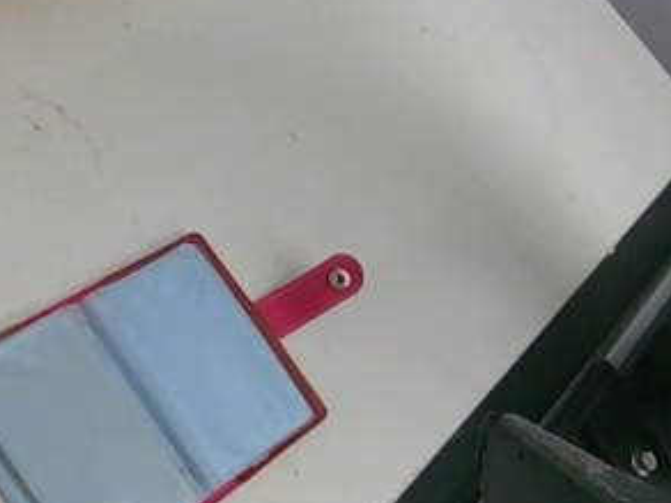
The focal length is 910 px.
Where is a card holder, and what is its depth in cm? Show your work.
Pixel: (104, 421)
Endpoints: (92, 286), (229, 491)
Apparent size = √((229 − 92)² + (491 − 286)²) = 247 px
Physical size ≈ 10.0 cm
Depth = focal length × physical size / apparent size = 910 × 10.0 / 247 = 36.8 cm
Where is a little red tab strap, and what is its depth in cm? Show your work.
Pixel: (334, 281)
Endpoints: (264, 323), (359, 266)
Apparent size = √((359 − 264)² + (323 − 266)²) = 111 px
Physical size ≈ 5.3 cm
Depth = focal length × physical size / apparent size = 910 × 5.3 / 111 = 43.5 cm
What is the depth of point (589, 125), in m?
0.608
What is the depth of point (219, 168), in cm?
43.7
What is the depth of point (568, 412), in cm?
48.4
